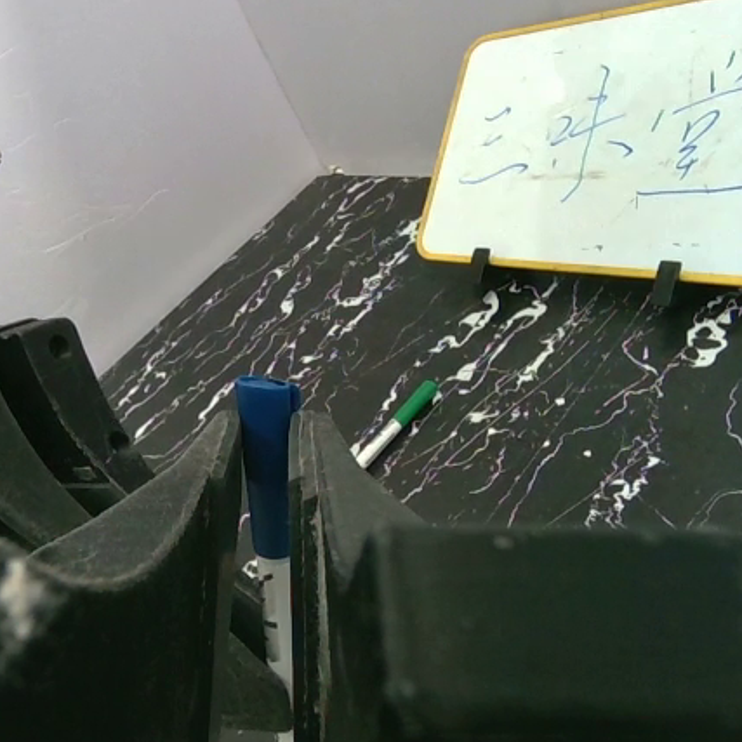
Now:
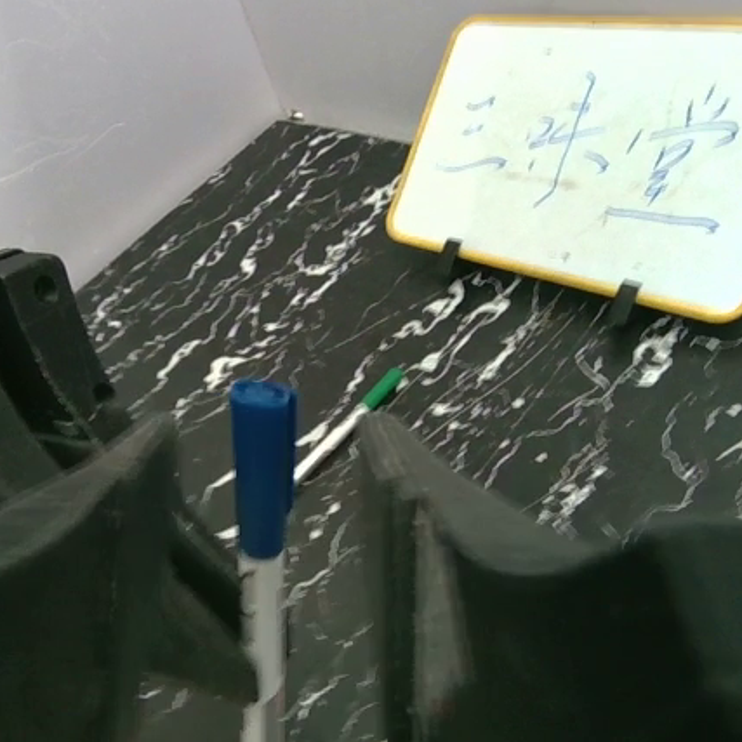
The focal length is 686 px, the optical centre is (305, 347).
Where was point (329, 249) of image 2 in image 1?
[365, 281]
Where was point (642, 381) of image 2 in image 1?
[698, 361]
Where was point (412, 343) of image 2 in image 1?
[447, 356]
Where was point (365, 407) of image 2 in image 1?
[396, 423]
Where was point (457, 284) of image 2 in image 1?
[492, 294]
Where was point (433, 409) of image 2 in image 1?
[470, 417]
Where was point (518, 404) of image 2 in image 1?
[561, 401]
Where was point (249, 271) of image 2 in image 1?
[287, 312]
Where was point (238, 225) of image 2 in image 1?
[279, 272]
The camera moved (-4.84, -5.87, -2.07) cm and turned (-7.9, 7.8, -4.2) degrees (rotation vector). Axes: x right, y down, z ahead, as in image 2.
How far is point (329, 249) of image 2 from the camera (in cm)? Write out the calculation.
Match in image 1: (365, 281)
Lens distortion: small
With the camera's turn undone = (365, 281) rotated by (7.9, -7.8, 4.2) degrees = (280, 185)
Parallax in y = 185 − 249 = -64 px
Pixels from centre = 185 − 347 = -162 px
Depth = (focal length × move down − pixels from centre × move ahead) ÷ parallax = (686 × (-5.87) − (-162) × (-2.07)) ÷ (-64) = (-4026.82 − 335.34) ÷ (-64) = -4362.16 ÷ (-64) = 68.2 cm
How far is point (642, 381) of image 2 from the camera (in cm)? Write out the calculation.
Match in image 1: (698, 361)
Lens distortion: small
With the camera's turn undone = (698, 361) rotated by (7.9, -7.8, 4.2) degrees = (585, 292)
Parallax in y = 292 − 381 = -89 px
Pixels from centre = 292 − 347 = -55 px
Depth = (focal length × move down − pixels from centre × move ahead) ÷ parallax = (686 × (-5.87) − (-55) × (-2.07)) ÷ (-89) = (-4026.82 − 113.85) ÷ (-89) = -4140.67 ÷ (-89) = 46.5 cm
